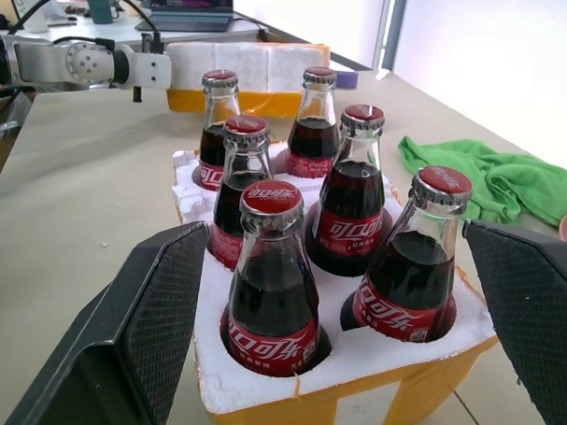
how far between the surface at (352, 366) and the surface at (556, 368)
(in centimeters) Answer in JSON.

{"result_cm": 12.8}

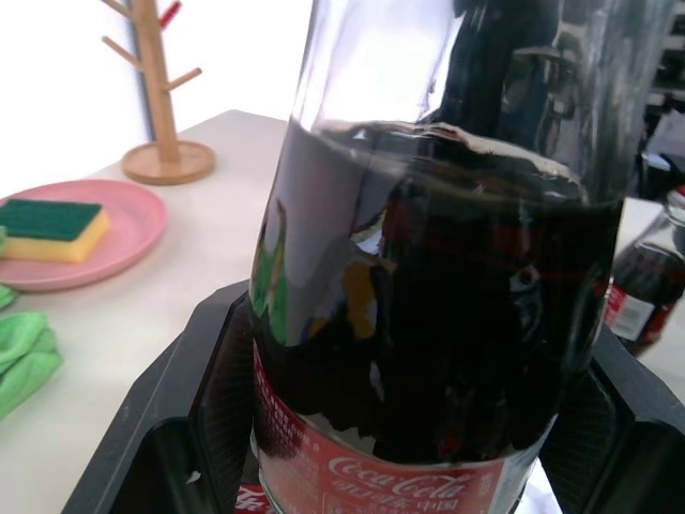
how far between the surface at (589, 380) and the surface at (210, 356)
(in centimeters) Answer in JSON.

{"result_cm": 5.9}

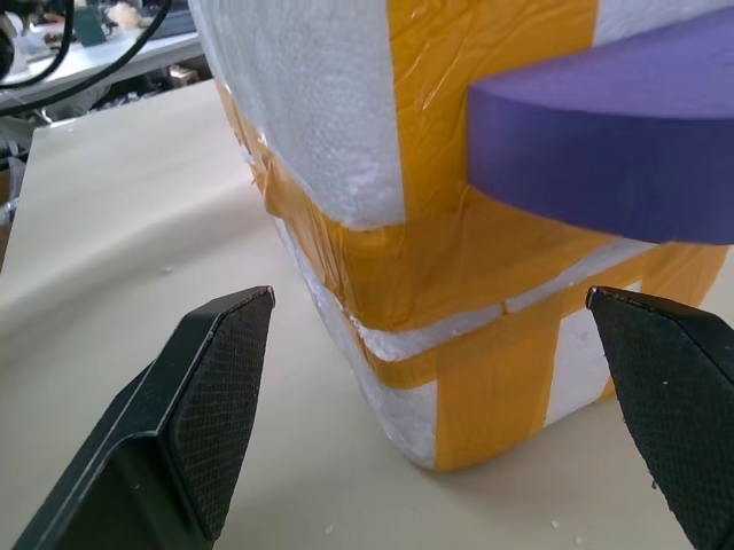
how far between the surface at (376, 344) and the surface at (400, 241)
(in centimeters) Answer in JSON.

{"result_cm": 4.7}

